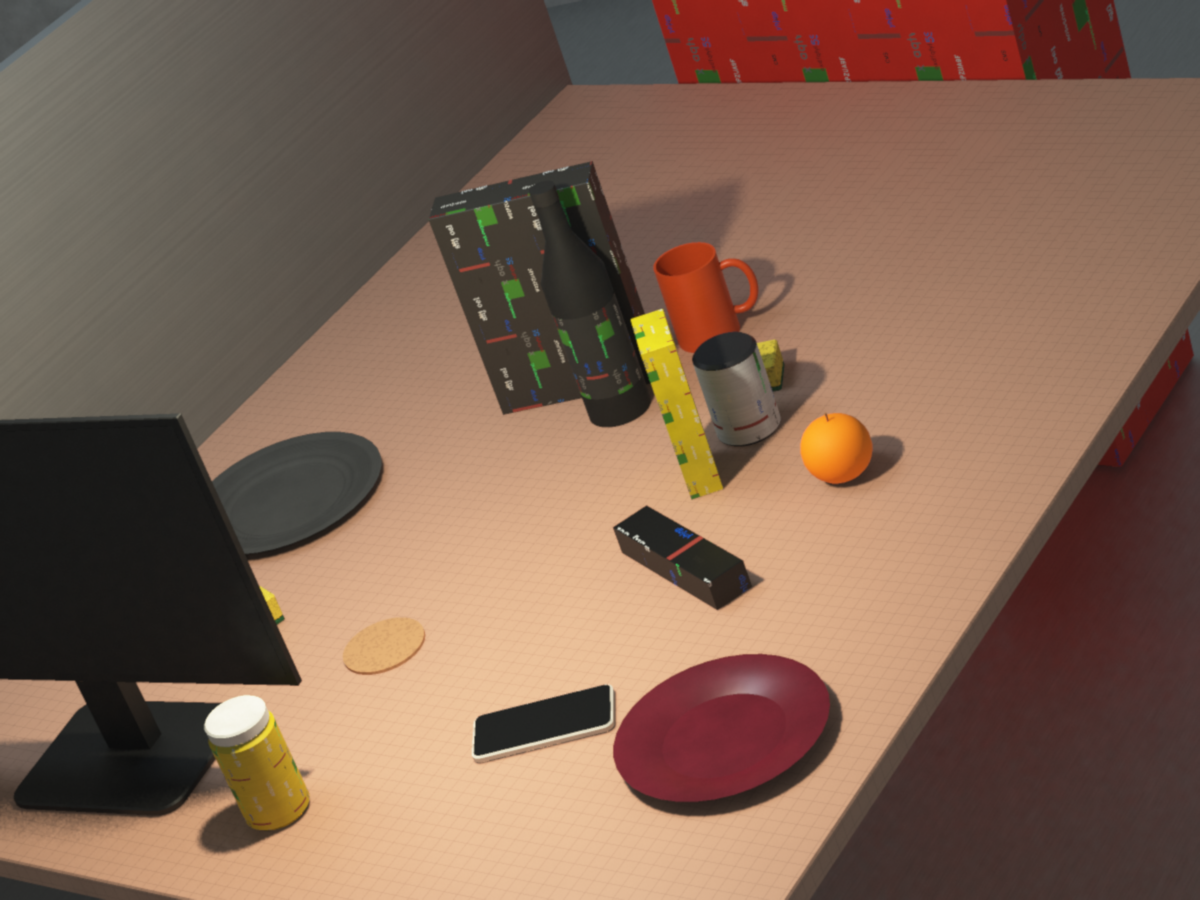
the phone near (543, 723) observed depth - 2.79 meters
the phone near (543, 723) / the monitor near (124, 604) distance - 0.44 meters
closer one (the plate near (296, 487), the monitor near (124, 604)) - the monitor
depth to the can near (736, 389) - 3.08 meters
